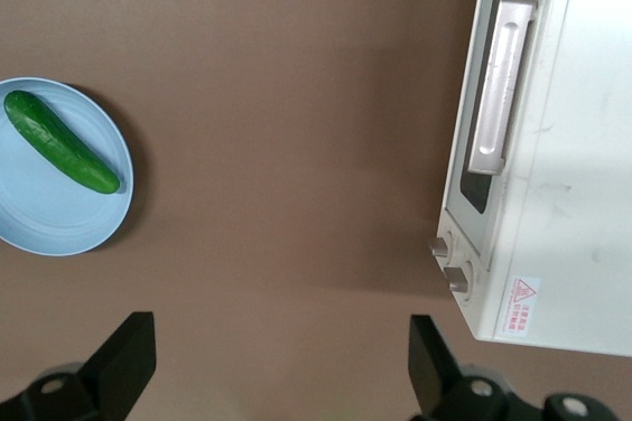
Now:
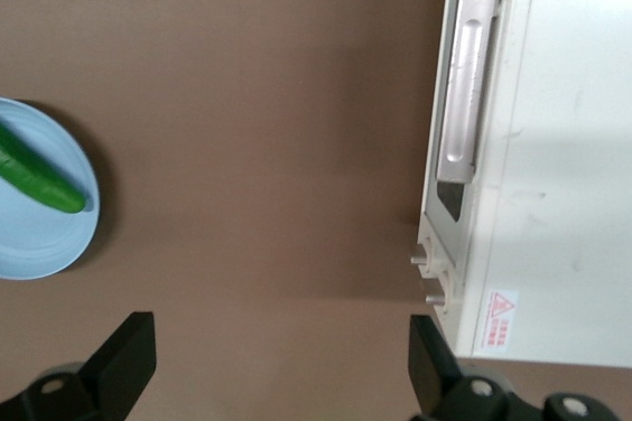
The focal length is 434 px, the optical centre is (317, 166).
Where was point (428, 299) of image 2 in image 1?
[452, 286]
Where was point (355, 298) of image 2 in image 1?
[372, 290]
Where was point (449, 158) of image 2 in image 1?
[482, 150]
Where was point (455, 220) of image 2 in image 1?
[480, 211]
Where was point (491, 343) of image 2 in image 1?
[512, 327]
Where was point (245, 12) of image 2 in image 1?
[285, 10]
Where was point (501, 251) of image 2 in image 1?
[526, 239]
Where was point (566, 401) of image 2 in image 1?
on the gripper
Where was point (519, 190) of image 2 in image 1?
[546, 183]
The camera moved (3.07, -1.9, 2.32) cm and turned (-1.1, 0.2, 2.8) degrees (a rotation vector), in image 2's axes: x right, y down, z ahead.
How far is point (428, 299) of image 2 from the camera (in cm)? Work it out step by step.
Match in image 1: (452, 286)
Lens distortion: small
Corrected for the turn = (452, 286) rotated by (1.1, -0.2, -2.8) degrees = (455, 270)
Parallax in y = 270 - 299 = -29 px
Pixels from centre = 270 - 166 = 104 px
Depth = (focal length × move down - pixels from centre × move ahead) / parallax = (434 × (-1.9) - 104 × 2.32) / (-29) = (-824.6 - 241.28) / (-29) = -1065.88 / (-29) = 36.8 cm
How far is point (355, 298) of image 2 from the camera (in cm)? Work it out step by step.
Match in image 1: (372, 290)
Lens distortion: small
Corrected for the turn = (372, 290) rotated by (1.1, -0.2, -2.8) degrees = (376, 278)
Parallax in x = 376 - 355 = 21 px
Pixels from centre = 376 - 317 = 59 px
Depth = (focal length × move right - pixels from centre × move ahead) / parallax = (434 × 3.07 - 59 × 2.32) / 21 = (1332.38 - 136.88) / 21 = 1195.5 / 21 = 56.9 cm
